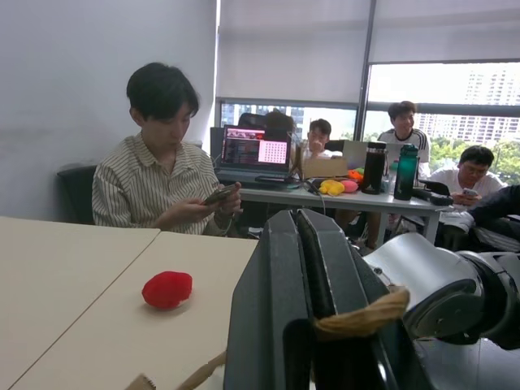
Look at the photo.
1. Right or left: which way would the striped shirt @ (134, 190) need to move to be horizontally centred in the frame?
right
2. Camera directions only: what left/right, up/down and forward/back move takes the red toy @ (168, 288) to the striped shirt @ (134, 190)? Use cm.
left by 25, up by 15, forward by 51
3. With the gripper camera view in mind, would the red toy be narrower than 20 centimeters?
Yes
